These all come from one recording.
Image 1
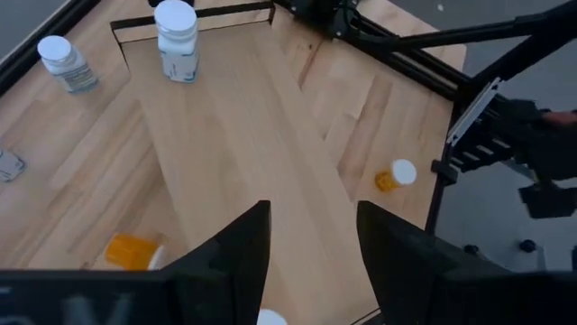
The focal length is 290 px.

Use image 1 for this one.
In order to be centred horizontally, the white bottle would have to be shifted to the right.
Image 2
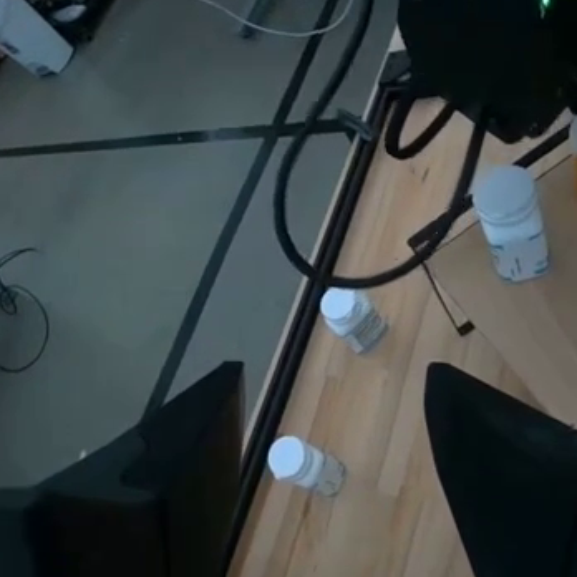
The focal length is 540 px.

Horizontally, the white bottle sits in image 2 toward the right.
